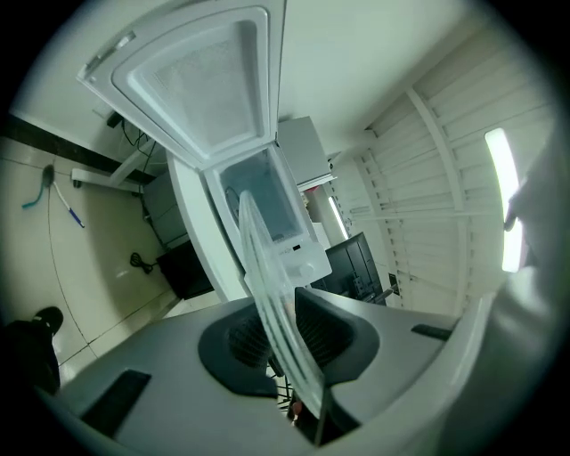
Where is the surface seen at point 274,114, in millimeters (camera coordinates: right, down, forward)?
(-26, -242, 241)

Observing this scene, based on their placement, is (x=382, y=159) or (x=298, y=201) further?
(x=382, y=159)

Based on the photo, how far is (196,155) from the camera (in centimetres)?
26.1

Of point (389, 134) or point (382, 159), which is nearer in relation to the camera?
point (389, 134)

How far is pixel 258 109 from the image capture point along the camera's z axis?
21.4cm

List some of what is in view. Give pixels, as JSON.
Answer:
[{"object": "plate", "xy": [265, 275]}]

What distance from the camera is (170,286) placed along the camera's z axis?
30.48 inches

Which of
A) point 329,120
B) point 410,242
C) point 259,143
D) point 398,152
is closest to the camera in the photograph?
point 259,143

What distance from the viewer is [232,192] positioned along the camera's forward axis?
531 millimetres

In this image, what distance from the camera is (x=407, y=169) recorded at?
1445 millimetres

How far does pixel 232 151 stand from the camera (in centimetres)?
32.6

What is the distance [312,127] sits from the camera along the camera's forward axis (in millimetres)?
893

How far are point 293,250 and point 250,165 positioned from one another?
0.351 metres

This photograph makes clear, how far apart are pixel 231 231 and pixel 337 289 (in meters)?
1.143

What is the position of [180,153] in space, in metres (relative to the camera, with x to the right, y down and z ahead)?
(-0.228, -0.155, 0.223)

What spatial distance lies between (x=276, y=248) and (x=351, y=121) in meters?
1.817

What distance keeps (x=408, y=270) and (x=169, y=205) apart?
139.97 inches

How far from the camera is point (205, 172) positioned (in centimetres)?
33.7
